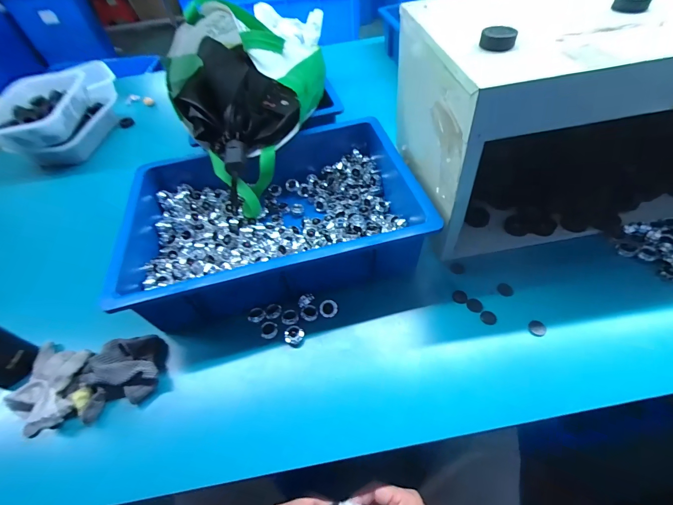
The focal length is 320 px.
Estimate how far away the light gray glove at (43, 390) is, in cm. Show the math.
Opposite edges: (87, 350), (24, 436)
Real span ~ 14.2 cm
Span in pixels = sqrt((87 - 24)**2 + (436 - 350)**2) = 107 px
Distance from the camera = focal length * real span / span in pixels = 320 * 14.2 / 107 = 42.5 cm
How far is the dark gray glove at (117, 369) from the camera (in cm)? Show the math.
Opposite edges: (79, 371), (165, 371)
Real span ~ 11.5 cm
Span in pixels = 165 - 79 = 86 px
Distance from the camera = focal length * real span / span in pixels = 320 * 11.5 / 86 = 42.8 cm
